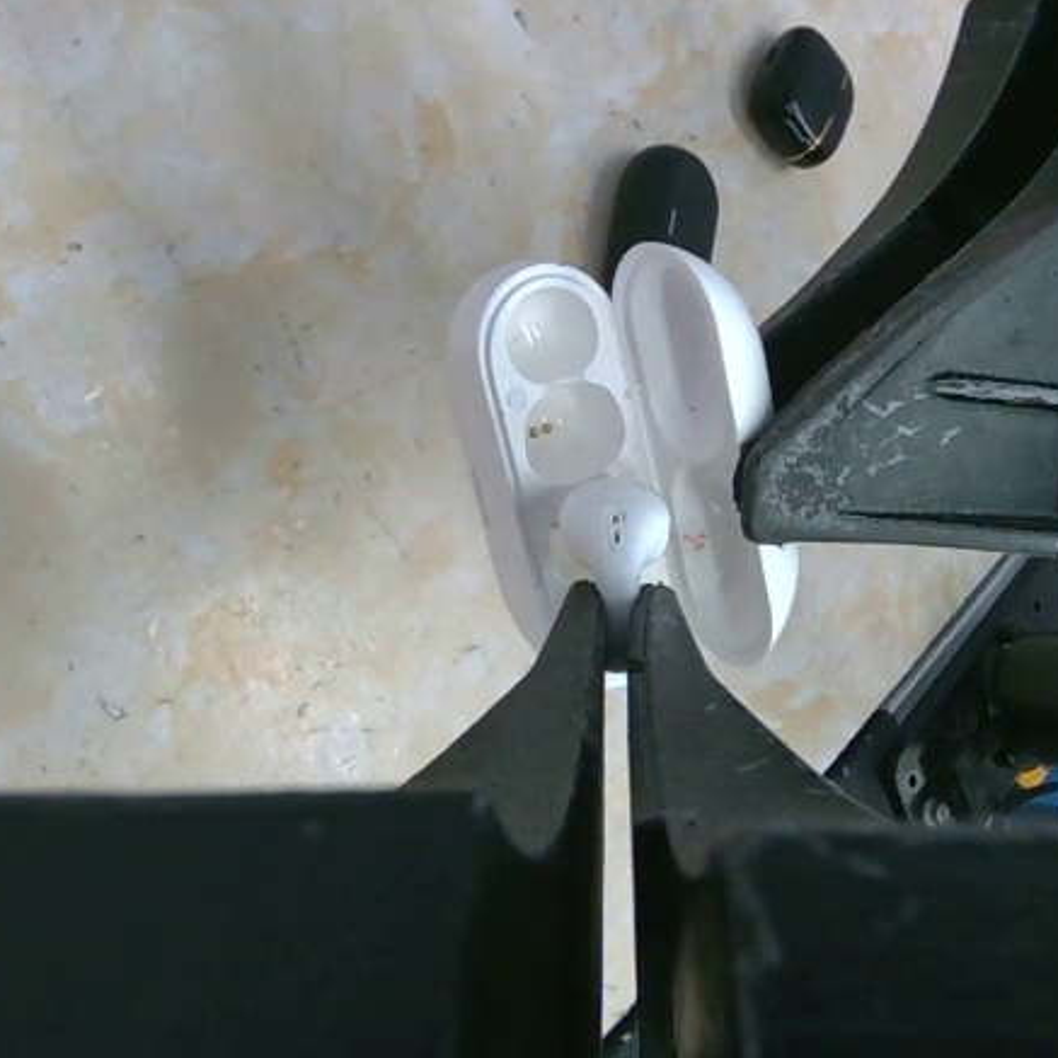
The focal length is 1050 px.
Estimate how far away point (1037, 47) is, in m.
0.189
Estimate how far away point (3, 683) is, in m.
0.226
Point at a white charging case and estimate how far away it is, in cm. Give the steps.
Position in the image: (604, 391)
Opposite edges: (476, 490), (738, 447)
Size in the image = √((738 - 476)² + (490 - 447)²) = 266 px
Physical size ≈ 4.1 cm
Depth = focal length × physical size / size in the image = 1050 × 4.1 / 266 = 16.2 cm
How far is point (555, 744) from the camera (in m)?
0.090
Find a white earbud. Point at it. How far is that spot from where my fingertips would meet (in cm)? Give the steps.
Where the fingertips would meet: at (624, 613), depth ≈ 14.9 cm
White earbud: at (611, 514), depth ≈ 15.0 cm
Forward = object depth - fingertip depth = 15.0 - 14.9 = 0.1 cm
Right of the fingertips ≈ -0.2 cm
Down from the fingertips ≈ -1.4 cm
Straight-line distance = √(forward² + right² + down²) = √(0.1² + (-0.2)² + (-1.4)²) = 1.4 cm
